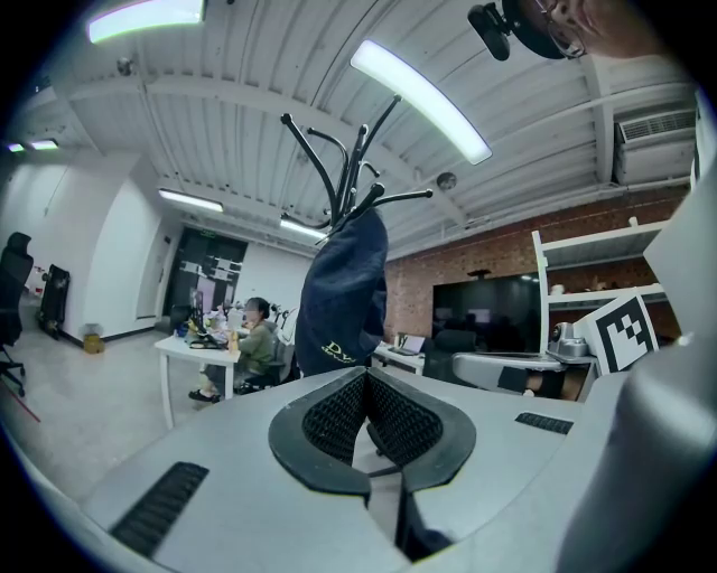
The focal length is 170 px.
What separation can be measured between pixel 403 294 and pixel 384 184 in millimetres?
1962

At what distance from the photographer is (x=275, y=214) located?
2799 millimetres

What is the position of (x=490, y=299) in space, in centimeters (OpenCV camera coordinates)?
(138.4, 15.8, 157.8)

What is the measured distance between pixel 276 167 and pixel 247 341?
2.168 meters

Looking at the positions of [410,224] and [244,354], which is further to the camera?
[410,224]

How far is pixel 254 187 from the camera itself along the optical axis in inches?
88.89

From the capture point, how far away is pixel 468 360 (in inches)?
5.53

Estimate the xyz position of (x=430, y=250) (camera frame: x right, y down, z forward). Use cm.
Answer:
(121.4, -61.6, 284.8)

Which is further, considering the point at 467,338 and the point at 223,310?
the point at 223,310

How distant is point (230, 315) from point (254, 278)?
7.593 ft

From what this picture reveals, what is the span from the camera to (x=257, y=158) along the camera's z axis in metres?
1.680

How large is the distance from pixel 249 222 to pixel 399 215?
3.124 m

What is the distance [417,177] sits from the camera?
1731 mm

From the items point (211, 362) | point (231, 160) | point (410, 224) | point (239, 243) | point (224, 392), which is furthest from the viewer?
point (239, 243)

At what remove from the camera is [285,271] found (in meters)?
4.185

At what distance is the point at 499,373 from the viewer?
11.4 cm

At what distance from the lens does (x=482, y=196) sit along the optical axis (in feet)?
6.131

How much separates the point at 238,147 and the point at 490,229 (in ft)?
11.402

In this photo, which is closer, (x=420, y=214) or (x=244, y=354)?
(x=244, y=354)

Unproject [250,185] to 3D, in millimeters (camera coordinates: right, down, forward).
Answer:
(-1783, -1597, 2191)

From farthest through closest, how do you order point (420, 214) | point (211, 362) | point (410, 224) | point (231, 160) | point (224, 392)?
1. point (410, 224)
2. point (420, 214)
3. point (231, 160)
4. point (224, 392)
5. point (211, 362)

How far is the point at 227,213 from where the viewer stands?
9.436 feet

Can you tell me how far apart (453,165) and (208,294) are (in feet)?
9.149
